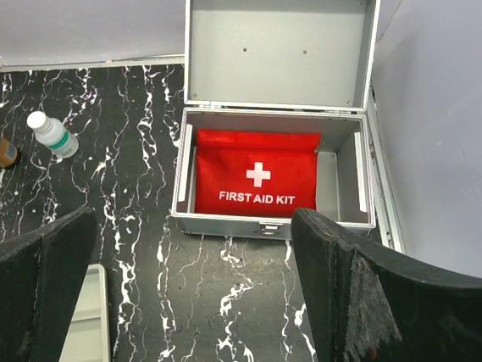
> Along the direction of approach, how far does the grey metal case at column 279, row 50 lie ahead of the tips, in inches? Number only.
14.1
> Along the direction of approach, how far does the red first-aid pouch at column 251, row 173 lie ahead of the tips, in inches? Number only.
9.5
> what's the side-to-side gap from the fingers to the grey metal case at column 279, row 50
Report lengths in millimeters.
right: 112
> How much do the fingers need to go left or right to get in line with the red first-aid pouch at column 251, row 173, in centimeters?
right: 7.2
